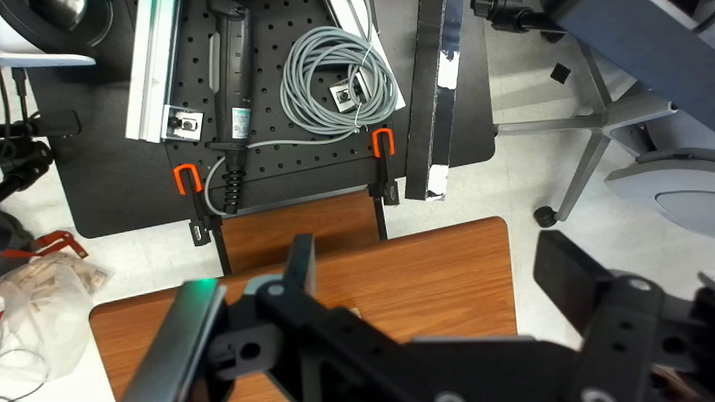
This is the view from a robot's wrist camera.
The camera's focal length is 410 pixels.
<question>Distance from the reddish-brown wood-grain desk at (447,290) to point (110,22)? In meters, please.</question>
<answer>0.573 meters</answer>
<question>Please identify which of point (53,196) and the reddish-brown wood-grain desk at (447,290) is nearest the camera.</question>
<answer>the reddish-brown wood-grain desk at (447,290)</answer>
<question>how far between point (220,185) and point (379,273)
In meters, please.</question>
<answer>0.253 meters</answer>
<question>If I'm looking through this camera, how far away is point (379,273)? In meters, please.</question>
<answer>0.596 meters</answer>
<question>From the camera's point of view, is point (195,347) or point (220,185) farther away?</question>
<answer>point (220,185)</answer>
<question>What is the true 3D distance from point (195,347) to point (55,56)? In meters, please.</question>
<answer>0.461 meters</answer>
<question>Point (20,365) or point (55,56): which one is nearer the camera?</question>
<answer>point (55,56)</answer>
